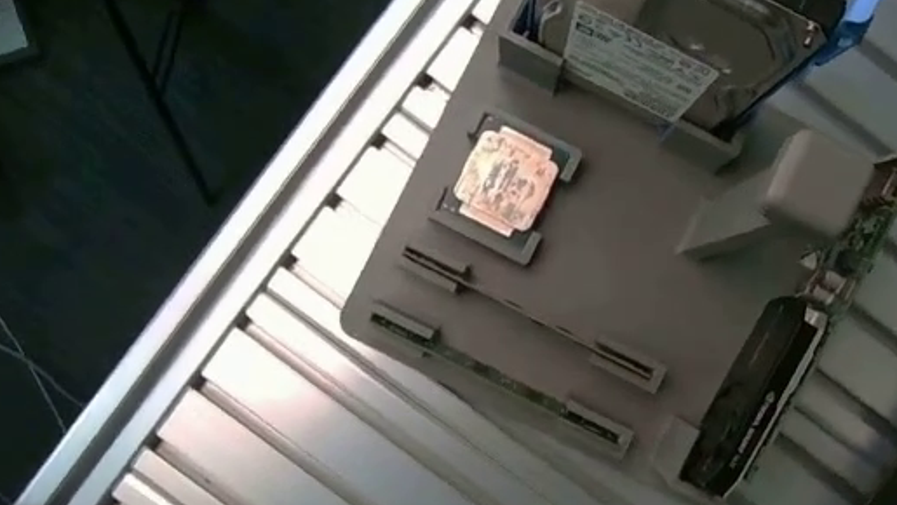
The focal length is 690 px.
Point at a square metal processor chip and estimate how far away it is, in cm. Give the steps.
Location: (502, 188)
Opposite edges: (484, 224), (528, 137)
Size in the image = √((528 - 484)² + (224 - 137)²) = 97 px
Actual size ≈ 4.9 cm
Distance from the camera = focal length × actual size / size in the image = 690 × 4.9 / 97 = 34.9 cm
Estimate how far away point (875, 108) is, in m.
0.369
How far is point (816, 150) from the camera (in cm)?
22.2
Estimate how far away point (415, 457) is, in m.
0.362
